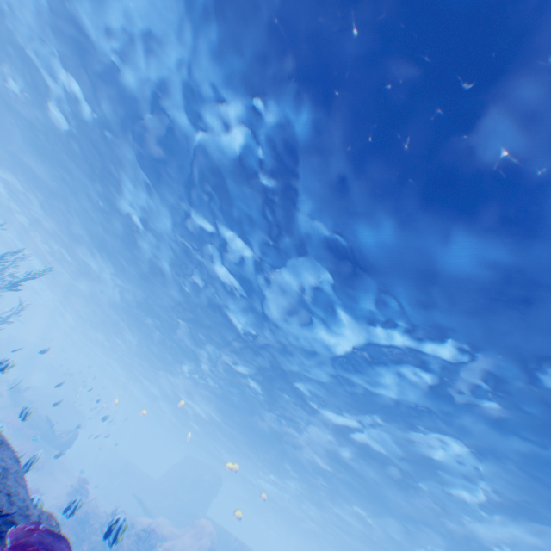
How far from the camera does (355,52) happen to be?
652 cm

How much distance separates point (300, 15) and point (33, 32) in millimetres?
13000

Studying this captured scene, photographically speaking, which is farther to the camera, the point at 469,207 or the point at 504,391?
the point at 504,391

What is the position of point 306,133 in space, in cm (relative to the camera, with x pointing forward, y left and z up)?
(816, -91, 422)

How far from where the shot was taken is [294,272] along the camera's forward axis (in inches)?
456

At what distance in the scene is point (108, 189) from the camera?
1581cm

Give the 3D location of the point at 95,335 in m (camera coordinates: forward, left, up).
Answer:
(39.12, 25.49, -8.50)

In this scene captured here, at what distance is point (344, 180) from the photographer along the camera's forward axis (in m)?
8.33

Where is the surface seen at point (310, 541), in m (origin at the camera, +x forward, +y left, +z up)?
(39.47, -5.00, -38.17)

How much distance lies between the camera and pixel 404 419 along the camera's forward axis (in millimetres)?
13109

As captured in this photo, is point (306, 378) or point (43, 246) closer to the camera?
point (306, 378)

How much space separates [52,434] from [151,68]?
94.6 feet

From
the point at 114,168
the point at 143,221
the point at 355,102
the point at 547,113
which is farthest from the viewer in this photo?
the point at 143,221

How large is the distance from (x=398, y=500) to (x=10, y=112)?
114 ft

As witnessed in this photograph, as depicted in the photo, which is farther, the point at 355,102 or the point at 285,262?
the point at 285,262

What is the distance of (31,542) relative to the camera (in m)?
2.63

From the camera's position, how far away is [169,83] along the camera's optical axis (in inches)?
383

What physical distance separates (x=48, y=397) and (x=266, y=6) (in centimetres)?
4574

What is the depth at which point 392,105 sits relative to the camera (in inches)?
264

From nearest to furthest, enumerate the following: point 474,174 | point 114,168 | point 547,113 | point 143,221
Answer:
point 547,113 < point 474,174 < point 114,168 < point 143,221

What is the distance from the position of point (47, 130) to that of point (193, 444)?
47.5 metres

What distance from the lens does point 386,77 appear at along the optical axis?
255 inches

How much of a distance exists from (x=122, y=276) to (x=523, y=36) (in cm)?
2409
